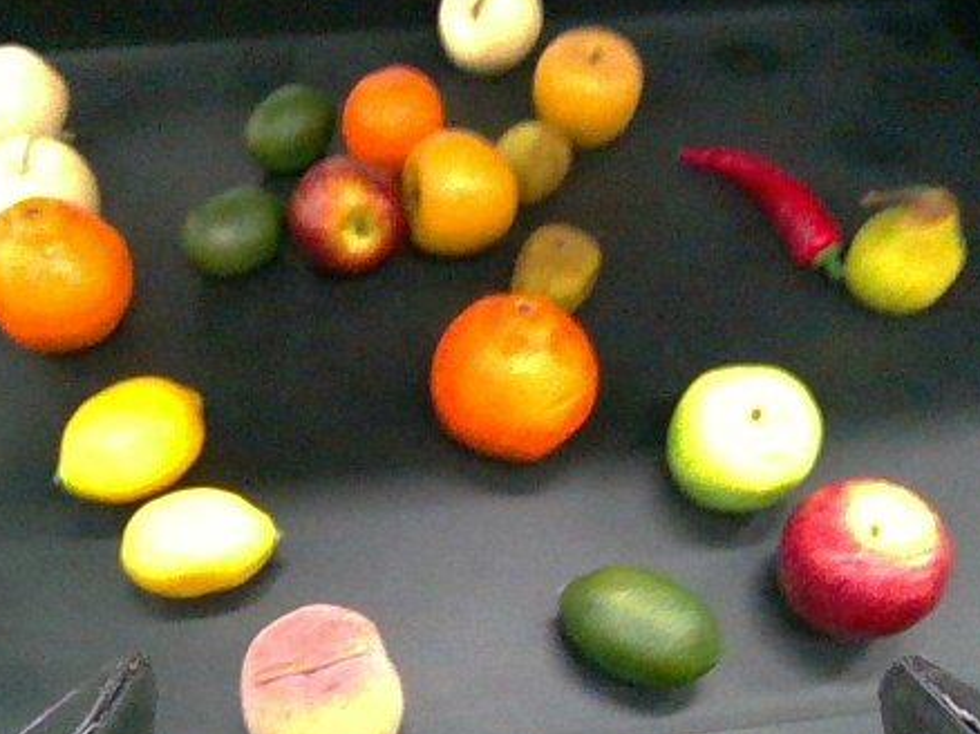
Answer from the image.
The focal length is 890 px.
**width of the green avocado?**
6 cm

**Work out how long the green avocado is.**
8 cm

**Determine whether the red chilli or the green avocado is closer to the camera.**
the green avocado

